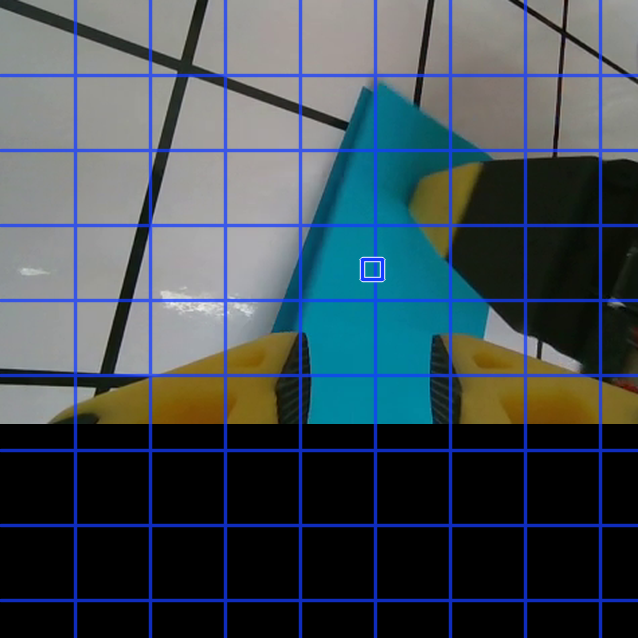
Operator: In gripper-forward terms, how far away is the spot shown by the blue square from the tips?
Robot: 10.0 cm
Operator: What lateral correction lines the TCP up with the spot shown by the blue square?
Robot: Right: 0.2 cm
